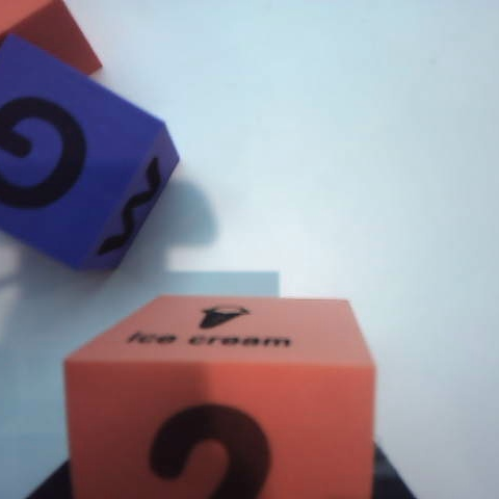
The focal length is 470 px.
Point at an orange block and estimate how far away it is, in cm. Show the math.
Position in the image: (209, 397)
Opposite edges: (67, 397), (372, 397)
Span in pixels = 372 - 67 = 305 px
Physical span ≈ 4.8 cm
Depth = focal length * physical span / span in pixels = 470 * 4.8 / 305 = 7.4 cm
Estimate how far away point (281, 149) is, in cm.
19.2
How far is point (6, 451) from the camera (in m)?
0.18
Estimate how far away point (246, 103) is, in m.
0.19
